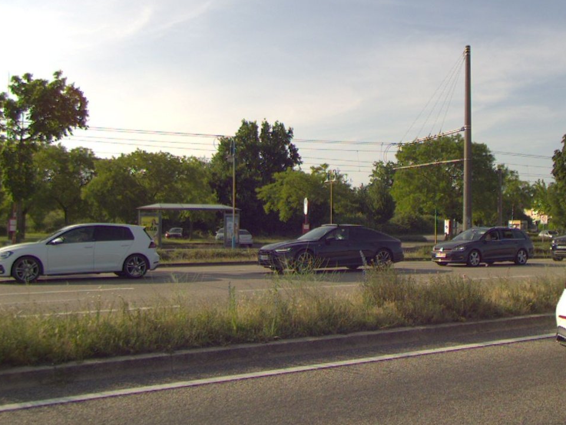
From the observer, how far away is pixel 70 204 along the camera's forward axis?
162 ft

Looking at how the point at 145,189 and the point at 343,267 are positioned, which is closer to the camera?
the point at 343,267

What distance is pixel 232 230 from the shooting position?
4007 cm

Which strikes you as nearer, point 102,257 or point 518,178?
point 102,257

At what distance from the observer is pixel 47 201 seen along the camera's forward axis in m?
57.7

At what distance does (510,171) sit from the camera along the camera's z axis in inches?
2335

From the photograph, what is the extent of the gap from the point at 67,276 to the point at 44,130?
757 cm

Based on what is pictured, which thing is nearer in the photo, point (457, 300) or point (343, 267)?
point (457, 300)

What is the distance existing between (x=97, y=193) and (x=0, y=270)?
3070cm

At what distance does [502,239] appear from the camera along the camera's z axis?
22144 millimetres

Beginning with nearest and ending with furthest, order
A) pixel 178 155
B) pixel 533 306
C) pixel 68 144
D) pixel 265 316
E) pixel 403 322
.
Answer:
1. pixel 533 306
2. pixel 265 316
3. pixel 403 322
4. pixel 178 155
5. pixel 68 144

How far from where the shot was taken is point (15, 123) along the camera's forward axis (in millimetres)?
20777

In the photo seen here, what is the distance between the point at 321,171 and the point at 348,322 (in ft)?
150

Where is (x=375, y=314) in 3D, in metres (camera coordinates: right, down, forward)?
(1.12, 1.18, 6.99)

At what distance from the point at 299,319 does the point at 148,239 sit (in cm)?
1007

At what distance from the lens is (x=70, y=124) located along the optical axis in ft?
69.6

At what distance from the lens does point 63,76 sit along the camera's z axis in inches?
796

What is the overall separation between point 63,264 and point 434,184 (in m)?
39.5

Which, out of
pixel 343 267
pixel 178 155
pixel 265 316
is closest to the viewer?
pixel 265 316

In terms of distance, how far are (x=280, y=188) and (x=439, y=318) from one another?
147 ft

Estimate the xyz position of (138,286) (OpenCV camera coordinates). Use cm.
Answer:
(-305, 149, 1235)

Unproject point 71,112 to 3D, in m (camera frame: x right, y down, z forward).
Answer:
(-7.51, -3.42, 20.83)

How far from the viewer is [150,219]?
123ft
